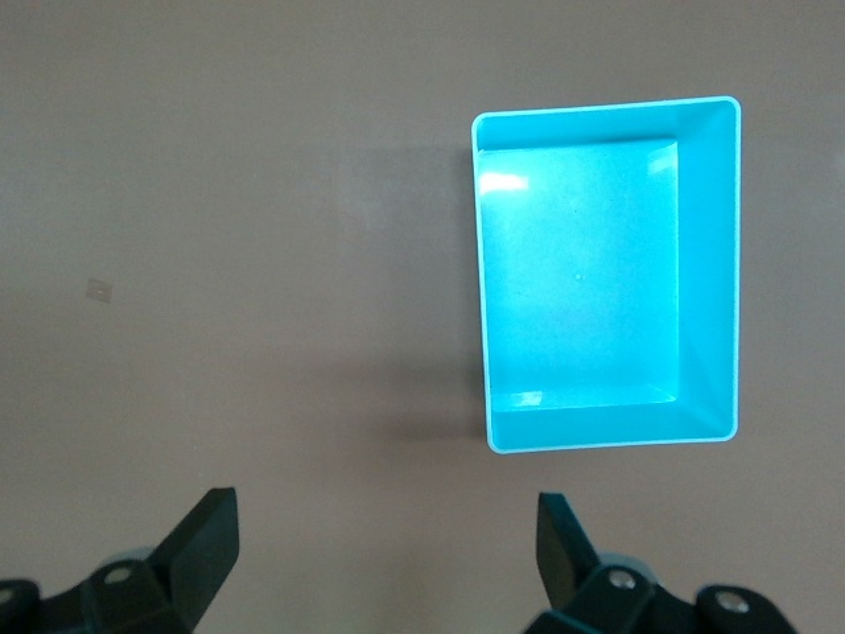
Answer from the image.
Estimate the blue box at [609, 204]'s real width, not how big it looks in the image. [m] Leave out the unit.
0.255

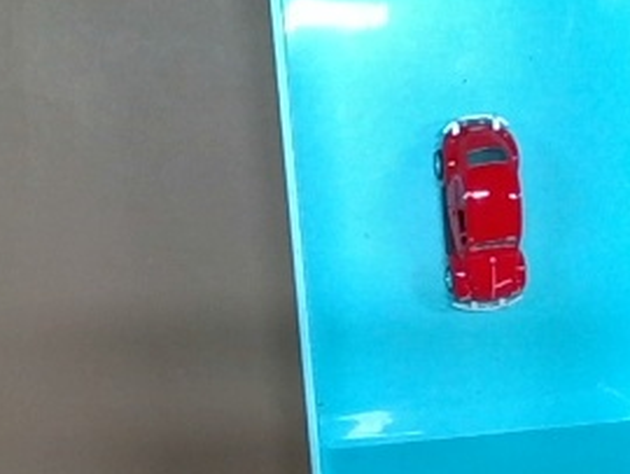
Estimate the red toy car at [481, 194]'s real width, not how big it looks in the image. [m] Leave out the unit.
0.044

